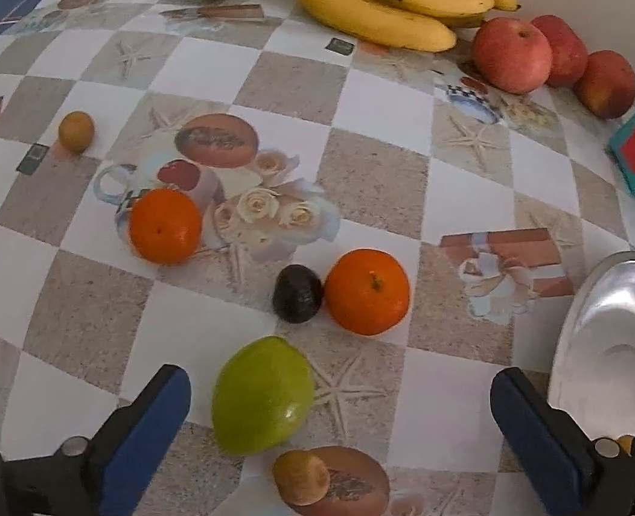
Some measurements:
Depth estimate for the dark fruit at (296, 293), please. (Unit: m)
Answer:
0.164 m
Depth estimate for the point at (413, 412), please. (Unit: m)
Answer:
0.169 m
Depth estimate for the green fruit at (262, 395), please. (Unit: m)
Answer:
0.133 m
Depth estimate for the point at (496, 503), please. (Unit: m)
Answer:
0.152 m
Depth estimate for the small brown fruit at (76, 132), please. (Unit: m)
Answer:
0.182 m
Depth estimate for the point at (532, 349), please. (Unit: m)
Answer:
0.189 m
